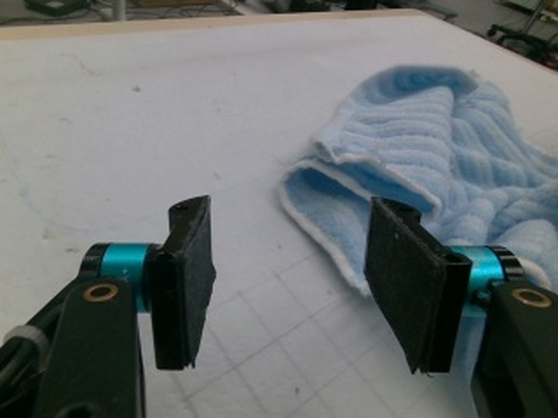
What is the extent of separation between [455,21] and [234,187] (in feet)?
12.440

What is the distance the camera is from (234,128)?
0.250 meters

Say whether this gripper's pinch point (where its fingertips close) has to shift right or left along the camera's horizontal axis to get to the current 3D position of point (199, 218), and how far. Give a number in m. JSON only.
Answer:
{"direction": "left", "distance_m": 0.021}

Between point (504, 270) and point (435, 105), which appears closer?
point (504, 270)

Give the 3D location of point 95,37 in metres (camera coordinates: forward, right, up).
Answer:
(0.300, -0.151, 0.141)

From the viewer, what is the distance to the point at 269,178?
0.725ft

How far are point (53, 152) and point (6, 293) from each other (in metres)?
0.088

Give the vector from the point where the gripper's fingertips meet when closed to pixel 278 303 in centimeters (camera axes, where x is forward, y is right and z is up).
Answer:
(4.7, -0.2, -3.3)

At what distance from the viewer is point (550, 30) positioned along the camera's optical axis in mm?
3287

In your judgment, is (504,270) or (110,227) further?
(110,227)

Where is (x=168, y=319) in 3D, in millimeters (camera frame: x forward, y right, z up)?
(74, -22, -22)

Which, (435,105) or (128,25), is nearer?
(435,105)

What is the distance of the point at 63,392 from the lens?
0.149 ft

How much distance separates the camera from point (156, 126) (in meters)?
0.231

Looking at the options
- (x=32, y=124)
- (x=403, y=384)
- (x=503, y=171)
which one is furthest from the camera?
(x=503, y=171)

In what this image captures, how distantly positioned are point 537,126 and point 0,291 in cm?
43.7

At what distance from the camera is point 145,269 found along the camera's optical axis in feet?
0.244

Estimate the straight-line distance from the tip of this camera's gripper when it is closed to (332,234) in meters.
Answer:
0.084

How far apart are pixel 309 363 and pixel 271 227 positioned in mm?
70

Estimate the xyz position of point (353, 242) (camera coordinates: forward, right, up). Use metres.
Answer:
(0.190, 0.036, -0.017)

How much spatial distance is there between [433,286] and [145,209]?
14.3 cm

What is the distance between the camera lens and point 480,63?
0.477 meters

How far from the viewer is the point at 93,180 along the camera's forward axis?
18.6 centimetres

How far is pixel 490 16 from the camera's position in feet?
11.486

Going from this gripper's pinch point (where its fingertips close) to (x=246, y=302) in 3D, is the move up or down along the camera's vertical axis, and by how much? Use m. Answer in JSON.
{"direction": "down", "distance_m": 0.031}

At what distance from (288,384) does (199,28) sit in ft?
1.104

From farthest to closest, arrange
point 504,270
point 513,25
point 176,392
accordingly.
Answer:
point 513,25 > point 176,392 > point 504,270
